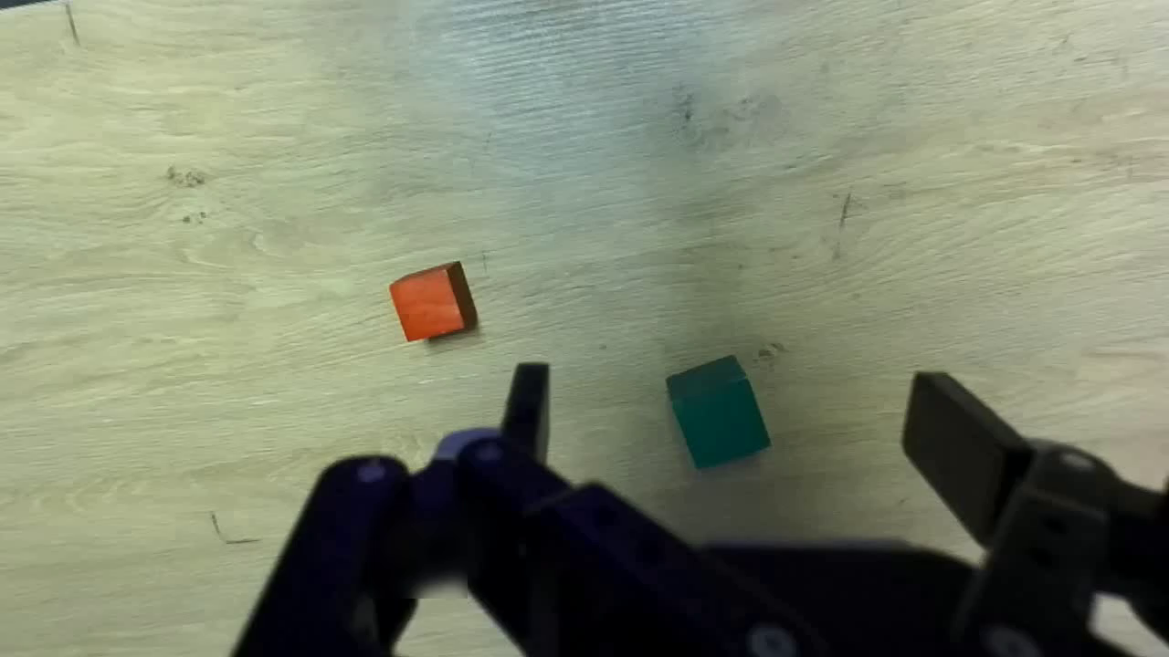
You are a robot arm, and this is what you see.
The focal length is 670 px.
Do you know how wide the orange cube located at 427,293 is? A grasp on the orange cube located at 427,293 requires a jaw opening of about 4.6 cm.
